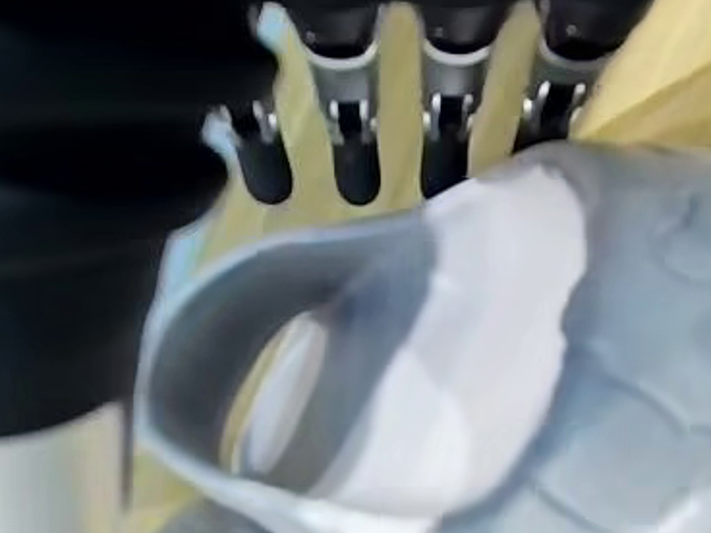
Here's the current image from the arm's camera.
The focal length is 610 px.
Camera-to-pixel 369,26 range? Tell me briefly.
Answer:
Maybe 114 mm.
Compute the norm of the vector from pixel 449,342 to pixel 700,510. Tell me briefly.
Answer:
About 56 mm apart.
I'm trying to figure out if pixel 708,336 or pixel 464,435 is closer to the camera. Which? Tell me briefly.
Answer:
Pixel 708,336, I think.
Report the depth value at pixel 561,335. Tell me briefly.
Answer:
Around 87 mm.
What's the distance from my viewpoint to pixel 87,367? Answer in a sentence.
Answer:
That's 67 mm.
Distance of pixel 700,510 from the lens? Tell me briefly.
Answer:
74 mm, roughly.
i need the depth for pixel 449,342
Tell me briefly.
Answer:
Maybe 121 mm.
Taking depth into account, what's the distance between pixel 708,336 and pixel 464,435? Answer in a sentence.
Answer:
That's roughly 41 mm.
